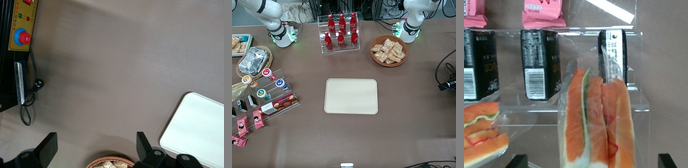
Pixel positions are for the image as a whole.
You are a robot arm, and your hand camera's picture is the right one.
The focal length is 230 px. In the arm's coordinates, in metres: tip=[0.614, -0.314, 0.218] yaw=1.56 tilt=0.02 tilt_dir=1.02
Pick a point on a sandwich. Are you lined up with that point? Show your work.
Sandwich: at (595, 143)
Where the gripper would land: (595, 156)
Error right in the picture ≈ 0.001 m
Error up in the picture ≈ 0.017 m
Picture right, in the arm's axes = (cos(yaw), sin(yaw)) = (cos(1.56), sin(1.56)) = (0.011, 1.000)
Picture up, in the arm's axes = (-sin(yaw), cos(yaw)) = (-1.000, 0.011)
Move = error right * picture right + error up * picture up = 0.001 * (0.011, 1.000) + 0.017 * (-1.000, 0.011) = (-0.017, 0.001) m
New position = tip + move = (0.614, -0.314) + (-0.017, 0.001) = (0.597, -0.313) m
Length of the move = sqrt((-0.017)^2 + 0.001^2) = 0.017 m
Lined up (within 0.02 m)? 0.017 < 0.02, so yes
